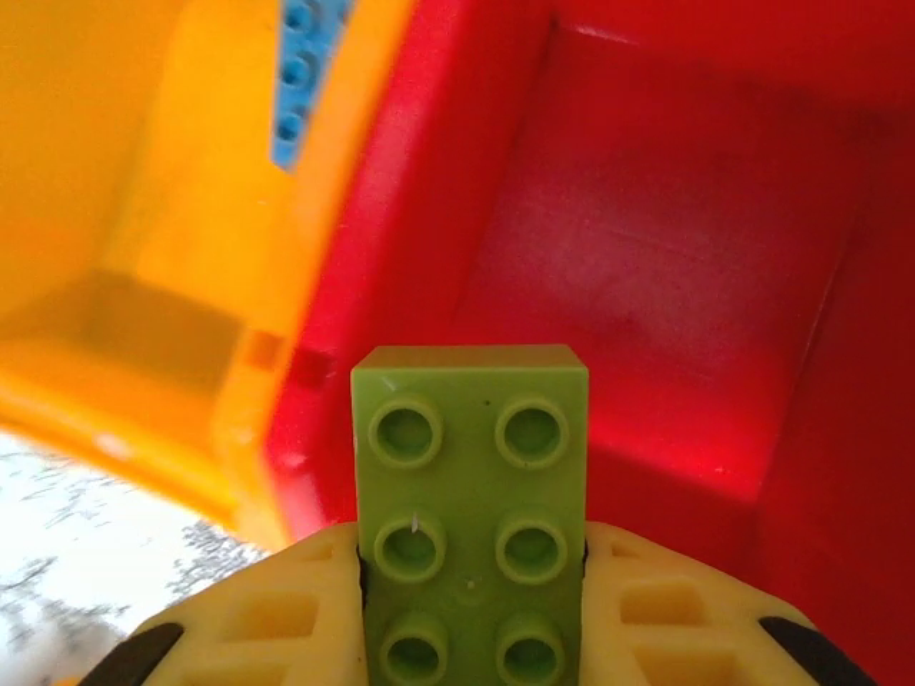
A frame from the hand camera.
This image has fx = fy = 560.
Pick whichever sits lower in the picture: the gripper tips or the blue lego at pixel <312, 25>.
the gripper tips

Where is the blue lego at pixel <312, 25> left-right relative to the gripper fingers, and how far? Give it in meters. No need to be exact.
left by 0.04 meters

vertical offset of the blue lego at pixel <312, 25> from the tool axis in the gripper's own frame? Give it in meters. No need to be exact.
up by 0.09 meters

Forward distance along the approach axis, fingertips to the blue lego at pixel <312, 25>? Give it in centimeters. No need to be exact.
11 centimeters

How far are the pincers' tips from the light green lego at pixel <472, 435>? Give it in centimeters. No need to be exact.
3 centimeters

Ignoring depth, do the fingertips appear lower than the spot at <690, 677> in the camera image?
no

